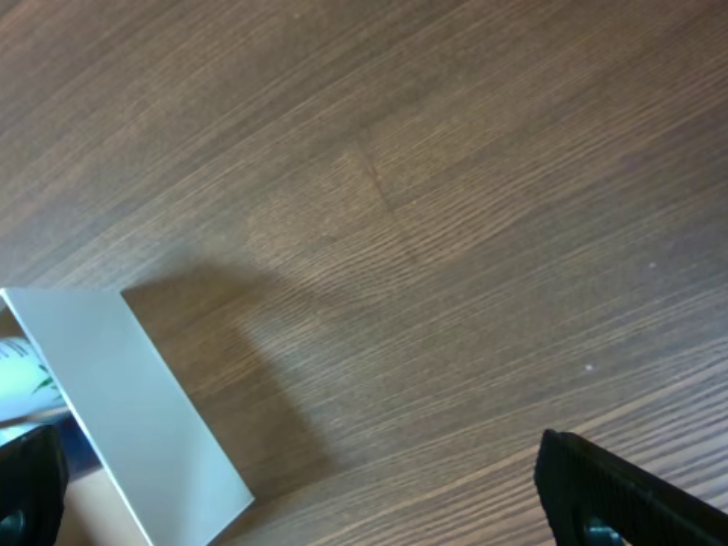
**Distance, point <93, 199> to point <548, 423>?
(1) 36.3 cm
(2) 25.9 cm**
1

**How far from the camera would you say point <520, 243> is?
(1) 31.0 cm
(2) 56.8 cm
(3) 103.8 cm**
1

**Seen from the camera, which is farther off, point <525, 416> or point <164, 238>?
(1) point <164, 238>
(2) point <525, 416>**
1

**Compare the depth of point <93, 199> and point <525, 53>; which is closer to the camera?
(1) point <525, 53>
(2) point <93, 199>**
1

